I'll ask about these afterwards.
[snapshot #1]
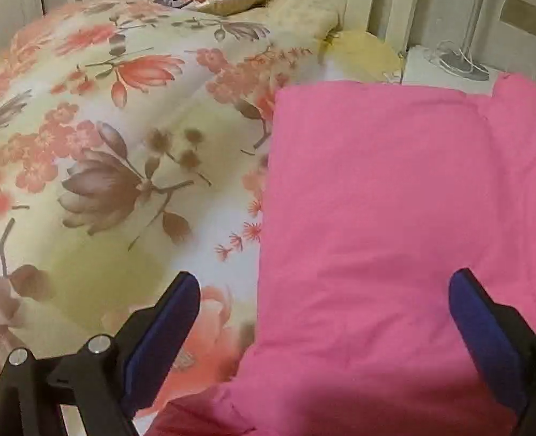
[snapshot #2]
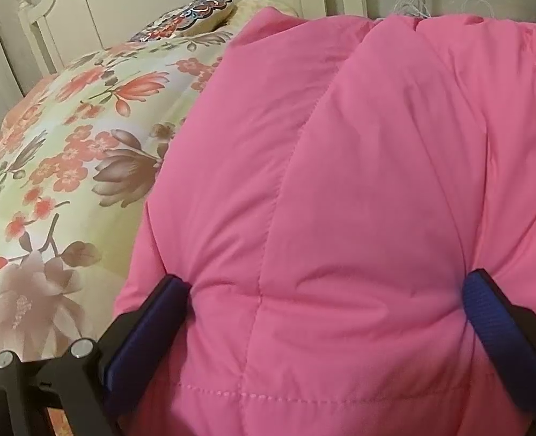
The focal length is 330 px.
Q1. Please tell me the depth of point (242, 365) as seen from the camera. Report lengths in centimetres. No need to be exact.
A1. About 9 cm

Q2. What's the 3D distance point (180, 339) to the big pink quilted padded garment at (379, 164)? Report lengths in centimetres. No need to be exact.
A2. About 9 cm

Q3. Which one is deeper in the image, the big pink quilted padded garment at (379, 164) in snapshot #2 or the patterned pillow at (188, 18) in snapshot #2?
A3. The patterned pillow

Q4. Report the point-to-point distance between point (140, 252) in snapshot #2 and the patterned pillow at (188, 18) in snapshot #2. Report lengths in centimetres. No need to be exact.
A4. About 80 cm

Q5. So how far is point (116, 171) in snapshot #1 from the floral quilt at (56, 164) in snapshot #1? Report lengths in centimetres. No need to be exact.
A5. About 4 cm

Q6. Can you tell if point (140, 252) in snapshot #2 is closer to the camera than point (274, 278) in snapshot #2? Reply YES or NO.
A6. NO

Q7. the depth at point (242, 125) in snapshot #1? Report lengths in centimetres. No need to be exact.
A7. About 24 cm

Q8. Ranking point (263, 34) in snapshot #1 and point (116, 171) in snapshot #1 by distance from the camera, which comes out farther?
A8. Point (263, 34) in snapshot #1

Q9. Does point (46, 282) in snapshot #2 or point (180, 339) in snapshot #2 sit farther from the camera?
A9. Point (46, 282) in snapshot #2

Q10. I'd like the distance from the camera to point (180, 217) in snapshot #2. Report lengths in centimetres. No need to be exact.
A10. About 12 cm

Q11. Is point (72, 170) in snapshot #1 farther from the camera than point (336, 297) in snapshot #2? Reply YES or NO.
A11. YES

